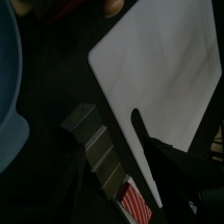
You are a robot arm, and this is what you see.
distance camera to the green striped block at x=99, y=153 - 18.6 cm
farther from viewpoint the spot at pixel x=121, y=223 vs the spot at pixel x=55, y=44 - The spot at pixel x=121, y=223
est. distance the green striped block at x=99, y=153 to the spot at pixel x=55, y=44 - 10.8 cm
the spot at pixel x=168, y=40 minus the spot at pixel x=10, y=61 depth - 18.3 cm
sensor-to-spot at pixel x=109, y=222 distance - 25.7 cm
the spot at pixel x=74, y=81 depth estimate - 20.8 cm
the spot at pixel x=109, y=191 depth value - 19.7 cm
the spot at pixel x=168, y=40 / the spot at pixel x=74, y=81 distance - 19.9 cm
